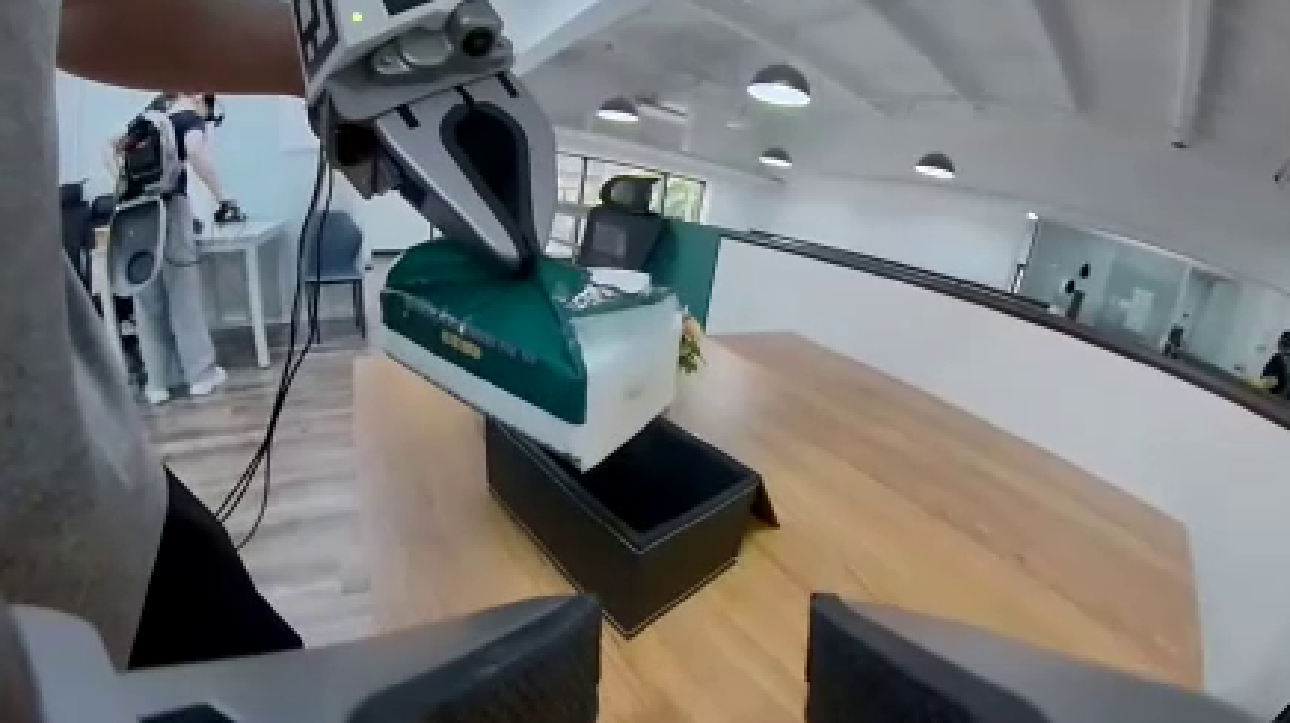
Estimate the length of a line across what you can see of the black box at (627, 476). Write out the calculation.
True size ≈ 15.1 cm
Endpoints: (546, 549), (681, 429)
Apparent size = √((681 - 546)² + (549 - 429)²) = 181 px
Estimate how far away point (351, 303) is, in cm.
283.6
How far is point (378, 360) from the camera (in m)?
0.602
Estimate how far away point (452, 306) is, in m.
0.202
